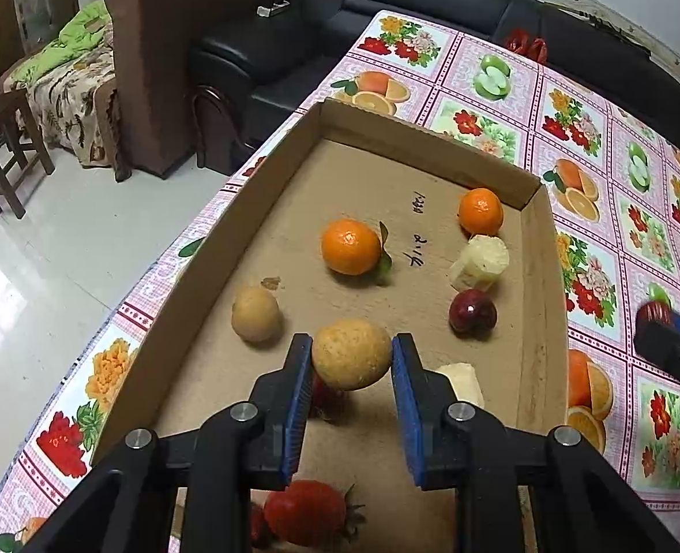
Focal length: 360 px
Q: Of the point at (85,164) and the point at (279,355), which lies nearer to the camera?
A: the point at (279,355)
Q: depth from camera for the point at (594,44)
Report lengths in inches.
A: 35.7 in
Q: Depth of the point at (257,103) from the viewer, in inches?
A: 40.2 in
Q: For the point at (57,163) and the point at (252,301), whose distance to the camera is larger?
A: the point at (57,163)
